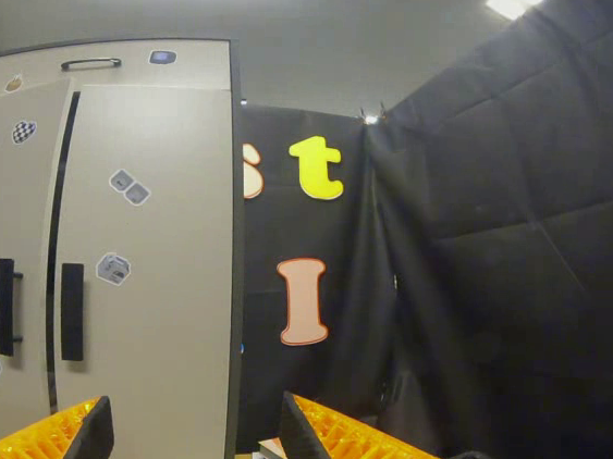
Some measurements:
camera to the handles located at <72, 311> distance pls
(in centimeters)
Approx. 31.8 centimeters.

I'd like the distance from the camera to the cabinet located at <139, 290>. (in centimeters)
Approx. 38.0 centimeters.

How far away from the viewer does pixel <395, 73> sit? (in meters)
Approx. 1.302 meters.

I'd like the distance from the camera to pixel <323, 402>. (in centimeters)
Approx. 108.4 centimeters.

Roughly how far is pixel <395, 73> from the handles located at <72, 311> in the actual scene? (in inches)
Approx. 57.5 inches.

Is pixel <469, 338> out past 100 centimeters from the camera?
Nope.

